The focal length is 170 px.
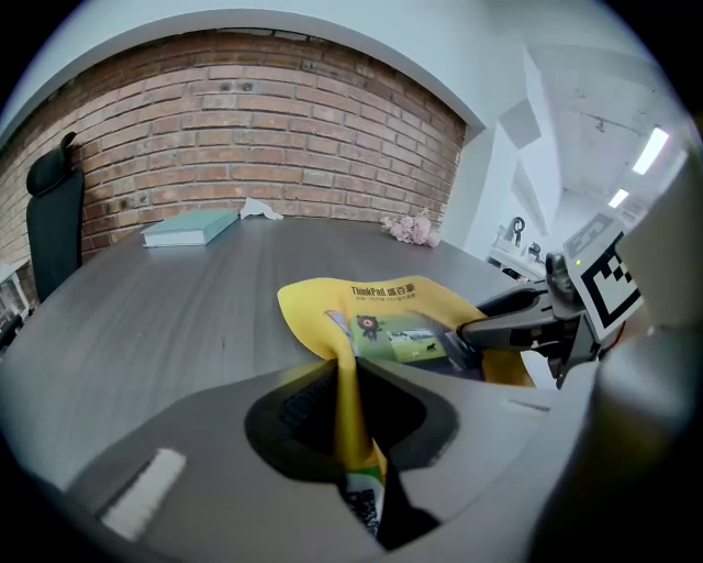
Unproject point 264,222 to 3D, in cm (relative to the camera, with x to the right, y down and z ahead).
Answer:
(-25.8, -17.2, 45.6)

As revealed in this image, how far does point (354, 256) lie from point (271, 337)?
0.755ft

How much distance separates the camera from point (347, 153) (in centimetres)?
53.5

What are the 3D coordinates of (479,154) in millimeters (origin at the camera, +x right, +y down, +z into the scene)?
(708, -681, 636)

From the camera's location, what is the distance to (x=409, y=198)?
2.457 feet

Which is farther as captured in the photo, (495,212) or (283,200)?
(495,212)

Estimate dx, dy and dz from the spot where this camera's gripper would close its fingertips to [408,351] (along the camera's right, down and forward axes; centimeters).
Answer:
(4.9, 1.7, 3.9)

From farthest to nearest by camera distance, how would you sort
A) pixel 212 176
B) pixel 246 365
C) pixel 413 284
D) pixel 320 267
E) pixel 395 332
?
pixel 212 176, pixel 320 267, pixel 413 284, pixel 395 332, pixel 246 365

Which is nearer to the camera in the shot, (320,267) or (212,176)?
(320,267)

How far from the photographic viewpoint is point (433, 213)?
0.87 metres

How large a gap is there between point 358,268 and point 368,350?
16.3 cm

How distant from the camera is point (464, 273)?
1.224ft

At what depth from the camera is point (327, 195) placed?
0.59 metres

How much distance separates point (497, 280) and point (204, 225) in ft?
2.44

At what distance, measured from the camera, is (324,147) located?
494 millimetres

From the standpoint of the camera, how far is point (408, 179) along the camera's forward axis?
693 millimetres

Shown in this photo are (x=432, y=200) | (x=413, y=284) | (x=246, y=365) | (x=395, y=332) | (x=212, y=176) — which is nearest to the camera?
(x=246, y=365)

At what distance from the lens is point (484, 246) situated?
944 mm

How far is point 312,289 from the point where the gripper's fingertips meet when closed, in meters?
0.10

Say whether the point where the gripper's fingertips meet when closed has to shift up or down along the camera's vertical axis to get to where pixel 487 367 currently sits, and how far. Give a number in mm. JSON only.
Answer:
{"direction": "down", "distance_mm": 43}

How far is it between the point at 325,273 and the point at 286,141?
1.677 ft

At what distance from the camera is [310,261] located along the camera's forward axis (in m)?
0.28

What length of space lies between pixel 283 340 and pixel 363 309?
92 mm

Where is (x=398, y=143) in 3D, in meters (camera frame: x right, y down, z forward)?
(0.209, -0.585, 0.581)

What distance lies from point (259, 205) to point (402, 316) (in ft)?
1.84

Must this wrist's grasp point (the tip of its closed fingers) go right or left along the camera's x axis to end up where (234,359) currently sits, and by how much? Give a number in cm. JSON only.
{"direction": "left", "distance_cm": 9.9}

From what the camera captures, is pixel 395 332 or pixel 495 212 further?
pixel 495 212
